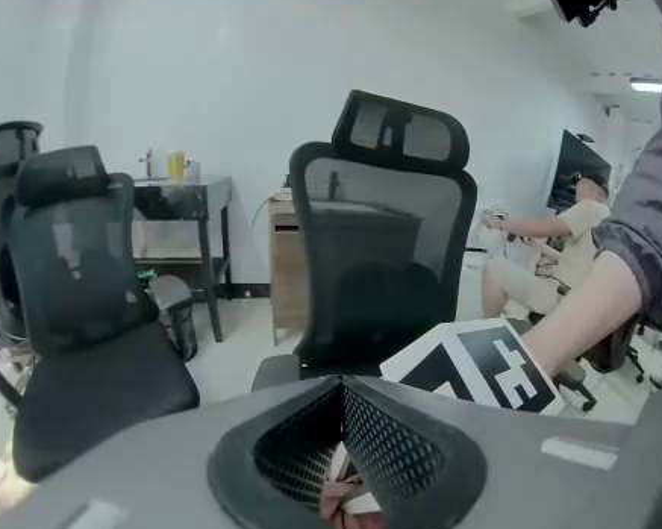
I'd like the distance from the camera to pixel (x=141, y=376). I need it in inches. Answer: 17 inches
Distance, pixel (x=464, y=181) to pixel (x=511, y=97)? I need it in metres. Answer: 1.84 metres
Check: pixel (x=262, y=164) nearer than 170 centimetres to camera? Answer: Yes
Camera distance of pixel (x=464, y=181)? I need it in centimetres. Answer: 57 centimetres
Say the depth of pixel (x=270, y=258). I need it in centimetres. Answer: 111 centimetres
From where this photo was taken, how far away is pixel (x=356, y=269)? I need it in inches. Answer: 21 inches
